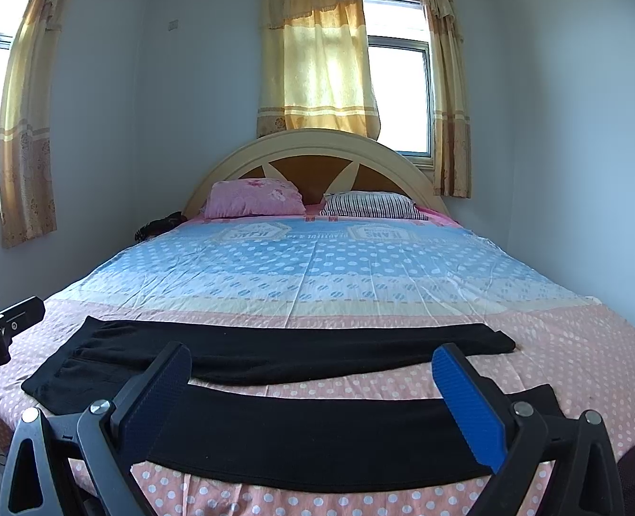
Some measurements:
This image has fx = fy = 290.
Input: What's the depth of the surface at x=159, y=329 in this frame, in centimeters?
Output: Approximately 51.1 cm
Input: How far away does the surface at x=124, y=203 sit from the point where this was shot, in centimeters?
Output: Approximately 188.1 cm
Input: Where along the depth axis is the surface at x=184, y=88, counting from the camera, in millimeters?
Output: Approximately 1817 mm
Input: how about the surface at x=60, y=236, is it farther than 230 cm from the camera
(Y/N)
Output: N
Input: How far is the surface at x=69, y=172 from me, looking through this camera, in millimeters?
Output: Approximately 1260 mm
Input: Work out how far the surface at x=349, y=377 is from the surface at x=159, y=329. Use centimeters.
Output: Approximately 38.1 cm
